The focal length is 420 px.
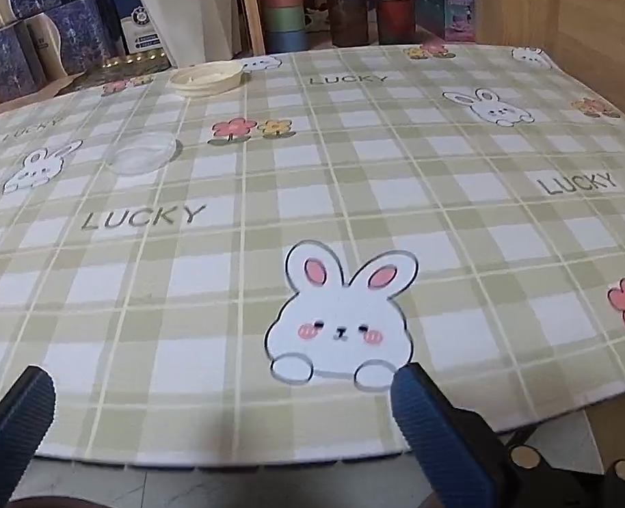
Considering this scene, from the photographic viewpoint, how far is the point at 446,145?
0.337 meters

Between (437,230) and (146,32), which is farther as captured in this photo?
(146,32)

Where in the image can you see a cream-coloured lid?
(207,77)

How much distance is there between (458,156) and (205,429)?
27.4 centimetres

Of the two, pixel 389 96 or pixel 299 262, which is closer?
pixel 299 262

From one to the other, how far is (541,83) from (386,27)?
28.7 cm

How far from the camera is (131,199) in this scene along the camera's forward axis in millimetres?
297

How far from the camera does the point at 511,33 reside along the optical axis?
0.592 m

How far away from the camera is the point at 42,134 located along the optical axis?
1.411 ft

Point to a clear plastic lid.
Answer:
(143,156)

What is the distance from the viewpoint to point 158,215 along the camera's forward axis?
0.280m

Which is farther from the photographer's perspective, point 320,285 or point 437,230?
point 437,230

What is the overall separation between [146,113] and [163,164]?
14.3 cm

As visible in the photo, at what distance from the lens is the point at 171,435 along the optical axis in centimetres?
16.1

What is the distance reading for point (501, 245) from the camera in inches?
9.60

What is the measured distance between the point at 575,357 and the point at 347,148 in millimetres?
232

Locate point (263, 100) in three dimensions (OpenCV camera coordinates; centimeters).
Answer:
(-4.8, -16.3, 42.6)

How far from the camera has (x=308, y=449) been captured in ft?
0.517

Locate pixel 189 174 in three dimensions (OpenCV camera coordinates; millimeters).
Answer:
(-96, -64, 318)
